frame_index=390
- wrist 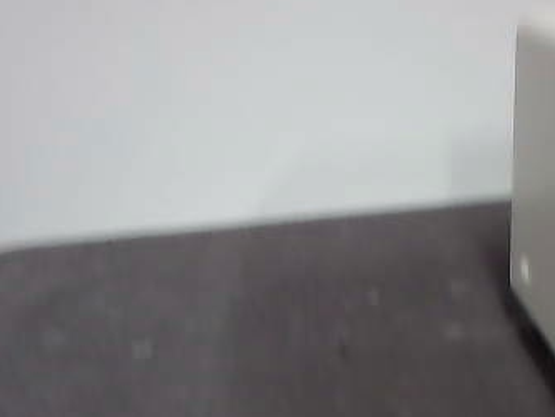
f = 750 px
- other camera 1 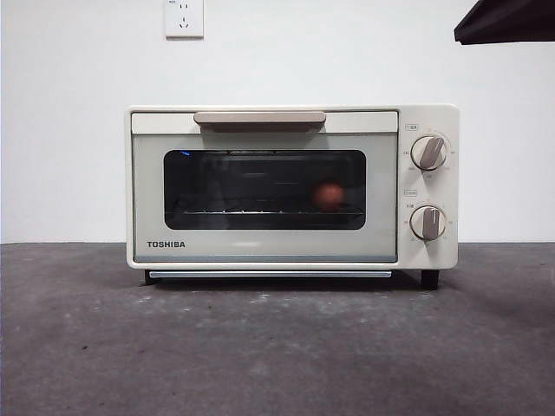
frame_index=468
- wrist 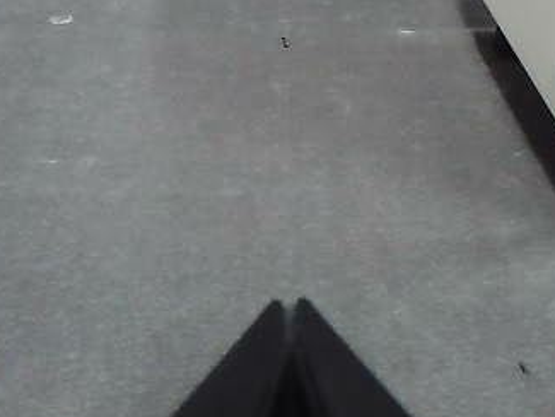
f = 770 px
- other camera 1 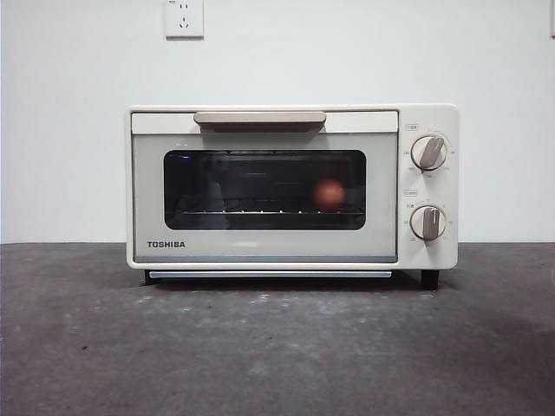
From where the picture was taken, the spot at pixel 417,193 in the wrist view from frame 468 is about 14 inches away.
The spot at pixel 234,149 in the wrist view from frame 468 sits 15 inches from the camera.
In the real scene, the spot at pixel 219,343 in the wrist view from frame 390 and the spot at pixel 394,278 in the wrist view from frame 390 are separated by 6 inches, point to point.
